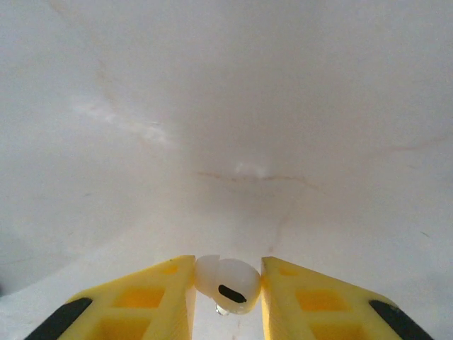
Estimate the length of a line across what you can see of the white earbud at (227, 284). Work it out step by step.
Real size: about 1.7 cm
Edges: (227, 258), (227, 313)
Size in the image = 313 - 258 = 55 px
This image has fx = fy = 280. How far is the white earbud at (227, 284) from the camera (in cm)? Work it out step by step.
Distance = focal length * real size / size in the image = 280 * 1.7 / 55 = 8.7 cm
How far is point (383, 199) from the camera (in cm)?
9.4
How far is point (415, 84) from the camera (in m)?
0.074
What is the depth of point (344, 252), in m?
0.108
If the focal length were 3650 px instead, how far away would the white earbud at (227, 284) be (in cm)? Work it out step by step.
Distance = focal length * real size / size in the image = 3650 * 1.7 / 55 = 112.8 cm
